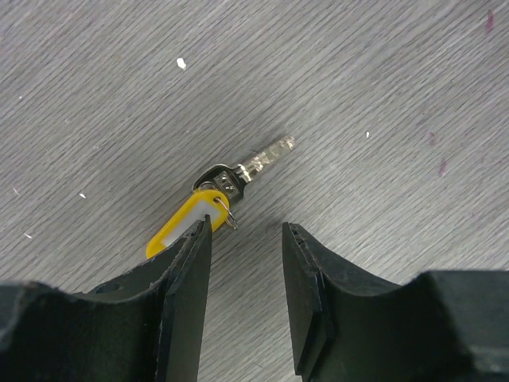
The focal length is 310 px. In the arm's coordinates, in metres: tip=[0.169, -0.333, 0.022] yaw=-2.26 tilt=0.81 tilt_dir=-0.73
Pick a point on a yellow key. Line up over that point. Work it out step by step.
Yellow key: at (205, 202)
Where the gripper would land: (247, 227)
Offset right in the picture ≈ -0.020 m
Offset up in the picture ≈ 0.013 m
Picture right, in the arm's axes = (cos(yaw), sin(yaw)) = (cos(-2.26), sin(-2.26)) = (-0.636, -0.772)
Picture up, in the arm's axes = (-sin(yaw), cos(yaw)) = (0.772, -0.636)
Move = offset right × picture right + offset up × picture up = -0.020 × (-0.636, -0.772) + 0.013 × (0.772, -0.636) = (0.023, 0.007) m
New position = tip + move = (0.169, -0.333) + (0.023, 0.007) = (0.192, -0.326) m
Length of the move = √(0.023² + 0.007²) = 0.024 m
Lined up already (within 0.02 m)? 0.024 ≥ 0.02, so no
